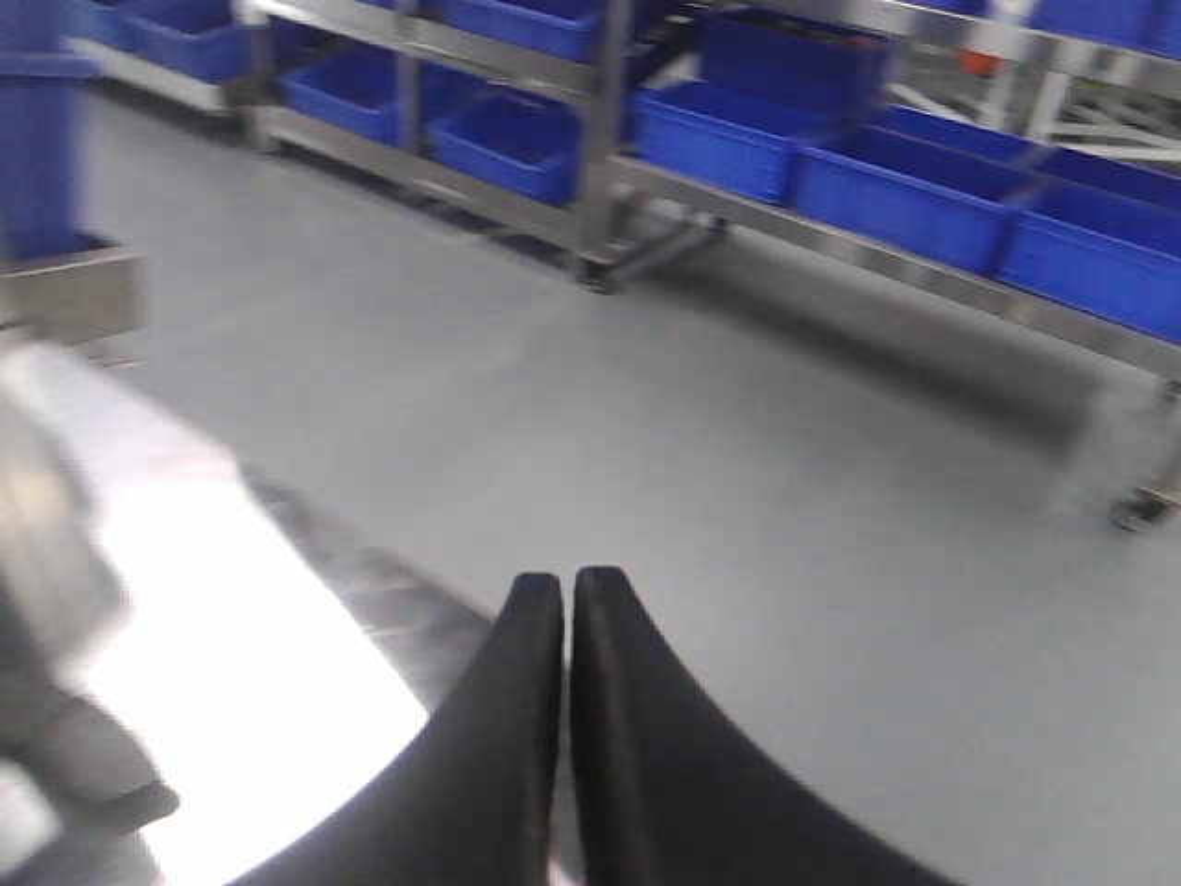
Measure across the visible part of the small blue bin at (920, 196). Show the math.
Real size ~ 48.9 cm
Endpoints: (799, 156), (1009, 226)
Size in pixels = sqrt((1009 - 799)**2 + (226 - 156)**2) = 221 px
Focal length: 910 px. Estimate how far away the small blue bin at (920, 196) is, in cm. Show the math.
Depth = focal length * real size / size in pixels = 910 * 48.9 / 221 = 201.4 cm
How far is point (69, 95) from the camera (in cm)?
68.0
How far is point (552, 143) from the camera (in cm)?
281.8
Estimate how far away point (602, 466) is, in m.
1.917
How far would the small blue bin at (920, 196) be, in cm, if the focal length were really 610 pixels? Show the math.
Depth = focal length * real size / size in pixels = 610 * 48.9 / 221 = 135.0 cm
